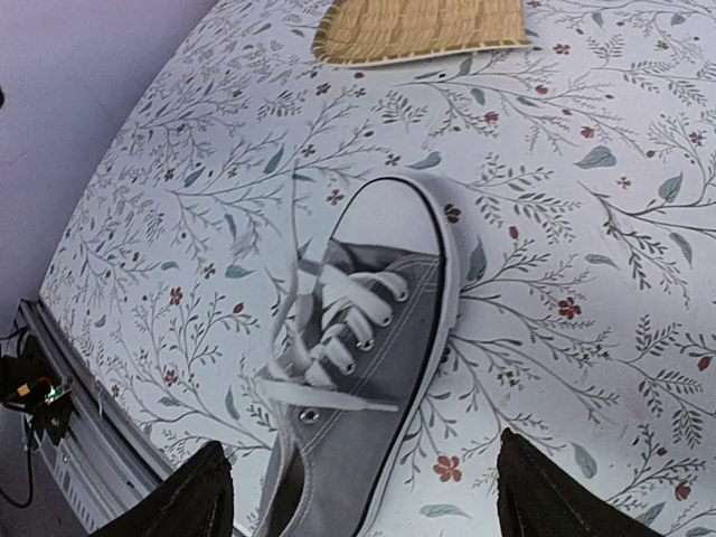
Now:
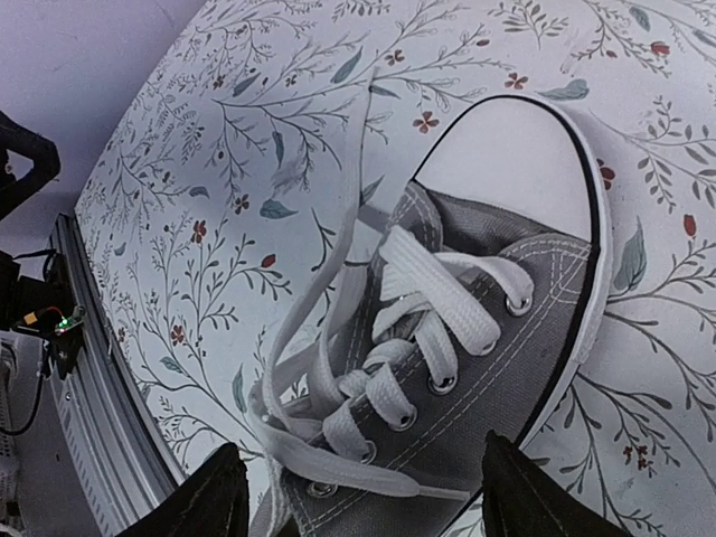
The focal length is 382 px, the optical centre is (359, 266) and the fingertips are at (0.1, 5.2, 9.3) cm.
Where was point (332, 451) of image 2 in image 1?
[314, 386]
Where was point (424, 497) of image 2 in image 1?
[371, 411]
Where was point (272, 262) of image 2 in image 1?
[241, 308]
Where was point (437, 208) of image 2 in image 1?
[348, 252]
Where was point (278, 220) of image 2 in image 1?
[240, 279]
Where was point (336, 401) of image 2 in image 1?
[309, 363]
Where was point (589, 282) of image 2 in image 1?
[441, 277]
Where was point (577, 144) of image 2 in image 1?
[426, 201]
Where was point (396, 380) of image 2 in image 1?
[340, 344]
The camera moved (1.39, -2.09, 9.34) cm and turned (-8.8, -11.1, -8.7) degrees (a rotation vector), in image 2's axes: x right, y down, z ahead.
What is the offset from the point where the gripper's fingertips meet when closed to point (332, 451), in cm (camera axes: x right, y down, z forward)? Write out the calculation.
In image 1: (314, 386)
Lens distortion: significant, but it mostly cancels in the depth
With the camera's turn undone = (314, 386) rotated by (8.8, 11.1, 8.7) degrees = (376, 321)
Parallax in y = 321 - 451 = -130 px
Pixels from centre = 321 - 266 = 55 px
Depth = (focal length · move down - pixels from centre · move ahead) / parallax = (382 · (-2.09) - 55 · 9.34) / (-130) = (-798.38 - 513.7) / (-130) = -1312.08 / (-130) = 10.1 cm
Right of the camera ≈ -0.8 cm
Down from the camera ≈ 5.3 cm
From the fingertips = (right, down, depth) - fingertips = (-0.8, 5.3, 10.1) - (0.1, 5.2, 9.3) = (-0.9, 0.1, 0.8) cm
Between the fingers? maybe
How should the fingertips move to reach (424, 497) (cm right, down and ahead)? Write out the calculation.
In image 1: (371, 411)
Lens distortion: too large to triangulate
Depth by eye ≈ 10.1 cm
Right of the camera ≈ 2.0 cm
Down from the camera ≈ 7.1 cm
From the fingertips = (right, down, depth) - fingertips = (2.0, 7.1, 10.1) - (0.1, 5.2, 9.3) = (1.9, 1.9, 0.8) cm
Between the fingers? no
